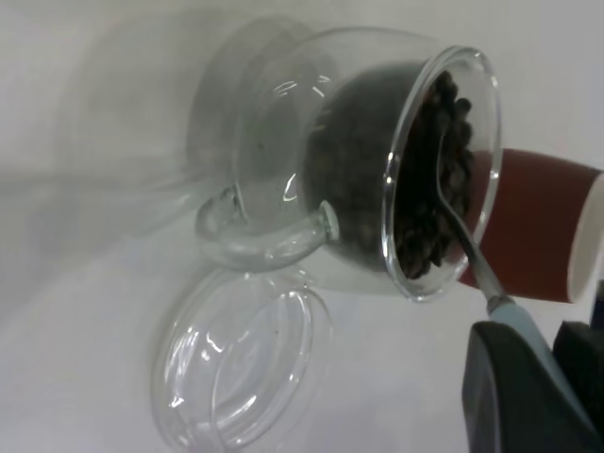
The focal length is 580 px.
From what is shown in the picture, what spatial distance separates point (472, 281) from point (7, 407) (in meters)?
0.28

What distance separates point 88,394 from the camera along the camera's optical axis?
0.654 ft

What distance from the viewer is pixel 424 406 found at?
43.6 centimetres

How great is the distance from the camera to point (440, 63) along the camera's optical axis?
18.5 cm

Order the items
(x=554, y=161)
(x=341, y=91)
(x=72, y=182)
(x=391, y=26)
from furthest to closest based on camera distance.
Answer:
(x=554, y=161) > (x=391, y=26) > (x=341, y=91) > (x=72, y=182)

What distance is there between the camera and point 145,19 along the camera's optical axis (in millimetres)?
186

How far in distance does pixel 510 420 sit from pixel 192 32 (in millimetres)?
164

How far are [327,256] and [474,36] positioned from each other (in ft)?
0.60

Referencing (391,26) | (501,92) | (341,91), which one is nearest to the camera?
(341,91)

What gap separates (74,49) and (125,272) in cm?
7.4

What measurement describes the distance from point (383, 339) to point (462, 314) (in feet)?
0.40

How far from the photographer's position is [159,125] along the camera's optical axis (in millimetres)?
199

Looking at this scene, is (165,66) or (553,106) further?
(553,106)

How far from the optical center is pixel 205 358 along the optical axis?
0.24m

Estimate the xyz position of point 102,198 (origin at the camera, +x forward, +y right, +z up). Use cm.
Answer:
(18.7, -6.6, 1.1)

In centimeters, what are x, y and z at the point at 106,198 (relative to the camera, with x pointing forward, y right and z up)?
(18.9, -6.6, 1.1)

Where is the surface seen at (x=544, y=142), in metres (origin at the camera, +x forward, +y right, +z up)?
(0.523, 0.211, 0.081)

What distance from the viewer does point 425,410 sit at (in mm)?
439

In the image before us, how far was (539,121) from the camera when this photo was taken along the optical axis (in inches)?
19.74

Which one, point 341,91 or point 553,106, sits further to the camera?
point 553,106

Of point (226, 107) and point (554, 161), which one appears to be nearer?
point (226, 107)

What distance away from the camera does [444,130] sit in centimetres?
21.1

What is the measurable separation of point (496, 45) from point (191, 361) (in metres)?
0.30
